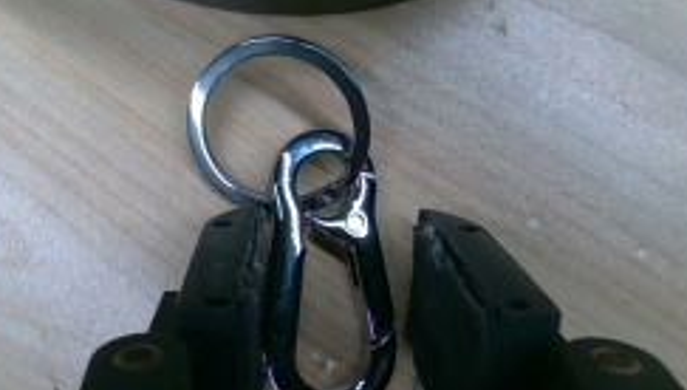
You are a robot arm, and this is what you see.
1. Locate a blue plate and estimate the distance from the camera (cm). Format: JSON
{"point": null, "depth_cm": null}
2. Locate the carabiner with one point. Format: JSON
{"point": [323, 295]}
